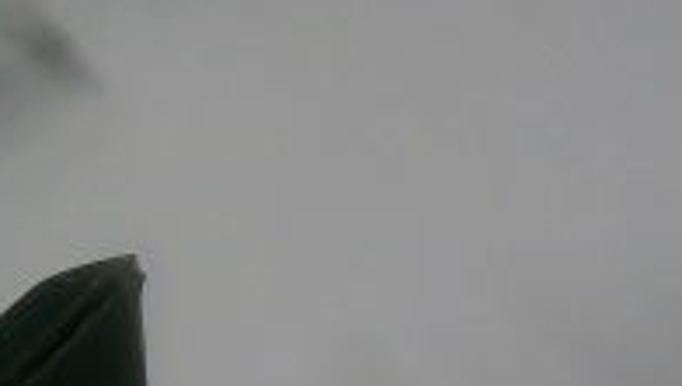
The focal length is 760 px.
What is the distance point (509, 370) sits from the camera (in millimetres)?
195

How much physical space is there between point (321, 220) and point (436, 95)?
7.1cm

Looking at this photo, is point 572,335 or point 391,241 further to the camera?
point 391,241

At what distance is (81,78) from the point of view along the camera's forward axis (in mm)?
387

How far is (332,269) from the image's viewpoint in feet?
0.79

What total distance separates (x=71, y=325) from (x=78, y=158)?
271 mm

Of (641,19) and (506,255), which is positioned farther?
(641,19)

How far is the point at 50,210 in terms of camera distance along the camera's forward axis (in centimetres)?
31.1

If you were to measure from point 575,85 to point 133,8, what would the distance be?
25.8 cm

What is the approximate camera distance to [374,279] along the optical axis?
9.16 inches

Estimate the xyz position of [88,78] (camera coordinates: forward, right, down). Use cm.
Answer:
(38.5, -12.4, -5.6)

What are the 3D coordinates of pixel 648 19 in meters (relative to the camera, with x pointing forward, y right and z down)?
(0.289, 0.116, -0.065)

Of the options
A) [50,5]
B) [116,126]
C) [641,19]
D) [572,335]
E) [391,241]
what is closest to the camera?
[572,335]

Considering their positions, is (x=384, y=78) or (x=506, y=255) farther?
(x=384, y=78)

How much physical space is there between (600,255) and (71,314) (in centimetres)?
17.0

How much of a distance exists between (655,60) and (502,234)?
3.74 inches

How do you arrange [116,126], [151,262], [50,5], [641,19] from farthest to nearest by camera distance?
[50,5] → [116,126] → [641,19] → [151,262]

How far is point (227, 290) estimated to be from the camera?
24.8 centimetres

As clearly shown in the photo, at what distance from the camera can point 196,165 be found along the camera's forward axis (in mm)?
304

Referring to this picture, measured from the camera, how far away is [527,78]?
0.28 metres

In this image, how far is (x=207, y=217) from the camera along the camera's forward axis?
0.28m

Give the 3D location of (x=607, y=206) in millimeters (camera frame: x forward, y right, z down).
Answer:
(227, 81, 4)
